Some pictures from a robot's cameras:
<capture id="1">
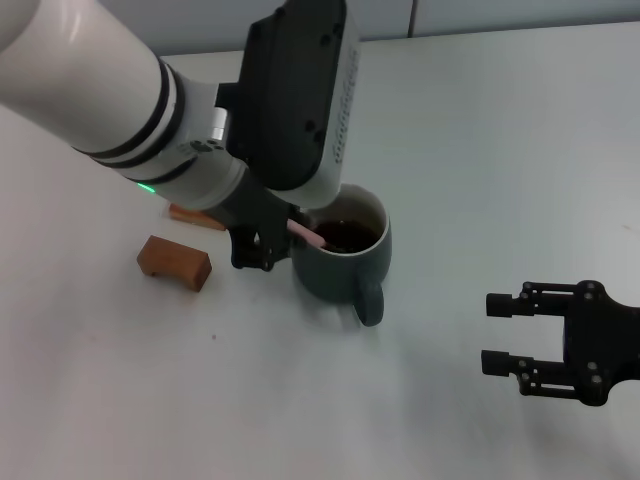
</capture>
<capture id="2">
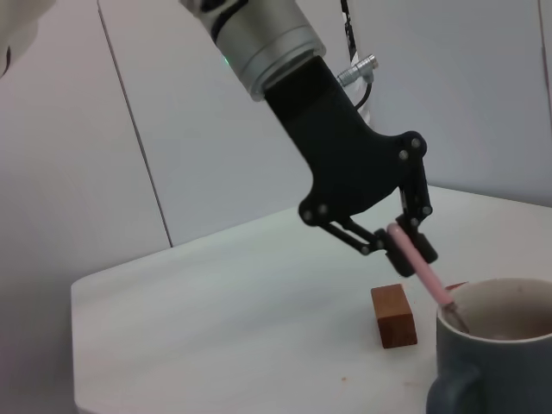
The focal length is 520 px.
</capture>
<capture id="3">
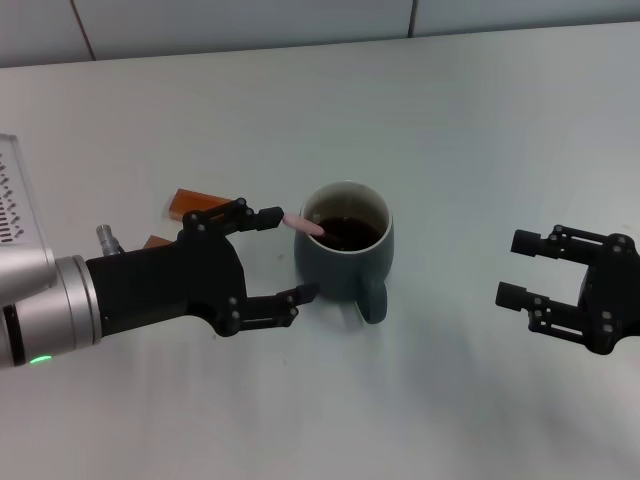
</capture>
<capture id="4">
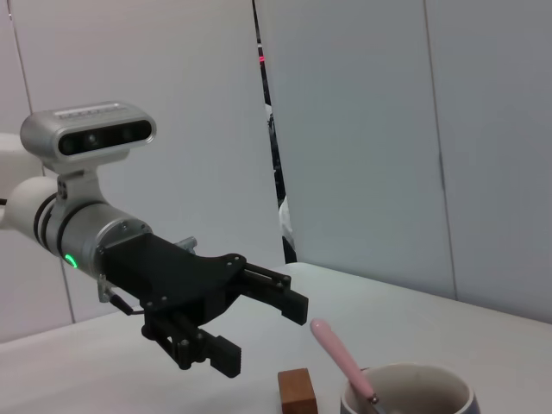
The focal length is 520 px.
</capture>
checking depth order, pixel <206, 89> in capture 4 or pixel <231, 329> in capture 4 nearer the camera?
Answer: Pretty sure it's pixel <231, 329> in capture 4.
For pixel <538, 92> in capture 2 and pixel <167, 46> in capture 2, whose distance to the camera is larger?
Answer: Pixel <167, 46> in capture 2 is the more distant one.
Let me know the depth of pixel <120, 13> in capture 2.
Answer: Its depth is about 0.795 m.
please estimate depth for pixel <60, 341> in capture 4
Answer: Roughly 0.767 m from the viewpoint.
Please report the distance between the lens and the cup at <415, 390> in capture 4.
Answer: 0.347 m.
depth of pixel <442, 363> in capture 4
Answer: Approximately 0.541 m.
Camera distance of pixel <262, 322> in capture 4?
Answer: Pixel <262, 322> in capture 4 sits about 0.735 m away.
